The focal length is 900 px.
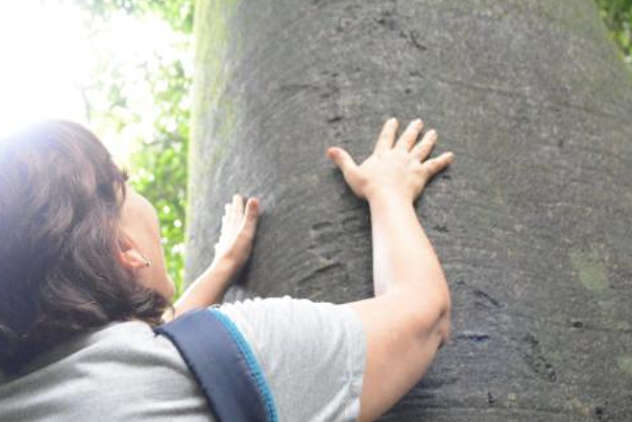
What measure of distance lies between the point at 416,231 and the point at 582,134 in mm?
485

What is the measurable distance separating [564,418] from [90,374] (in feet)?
2.28

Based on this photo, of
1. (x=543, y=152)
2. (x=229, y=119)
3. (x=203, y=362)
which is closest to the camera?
(x=203, y=362)

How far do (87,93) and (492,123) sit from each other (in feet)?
22.1

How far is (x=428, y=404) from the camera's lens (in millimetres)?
1351

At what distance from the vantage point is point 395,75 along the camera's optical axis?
1.73 metres

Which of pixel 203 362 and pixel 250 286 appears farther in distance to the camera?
pixel 250 286

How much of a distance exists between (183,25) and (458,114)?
5928 mm

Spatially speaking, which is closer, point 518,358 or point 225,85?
point 518,358

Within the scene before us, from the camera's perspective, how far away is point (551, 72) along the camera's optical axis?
1.82 m

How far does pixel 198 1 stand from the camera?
280 centimetres

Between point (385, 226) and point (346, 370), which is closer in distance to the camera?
point (346, 370)

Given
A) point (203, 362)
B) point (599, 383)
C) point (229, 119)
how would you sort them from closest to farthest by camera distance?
point (203, 362)
point (599, 383)
point (229, 119)

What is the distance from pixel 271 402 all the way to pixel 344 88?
821 millimetres

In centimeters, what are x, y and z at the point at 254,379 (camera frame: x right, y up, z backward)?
(-7, -20, -107)

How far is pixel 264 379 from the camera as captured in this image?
108 centimetres

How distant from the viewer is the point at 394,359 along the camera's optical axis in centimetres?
124

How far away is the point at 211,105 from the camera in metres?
2.26

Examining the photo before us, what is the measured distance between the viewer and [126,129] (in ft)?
27.9

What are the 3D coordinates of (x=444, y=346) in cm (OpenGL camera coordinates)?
(20, -21, -141)

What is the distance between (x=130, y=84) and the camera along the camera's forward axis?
8.14 metres

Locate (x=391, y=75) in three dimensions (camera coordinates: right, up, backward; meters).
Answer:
(0.14, 0.26, -1.73)

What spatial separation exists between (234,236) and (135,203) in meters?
0.38
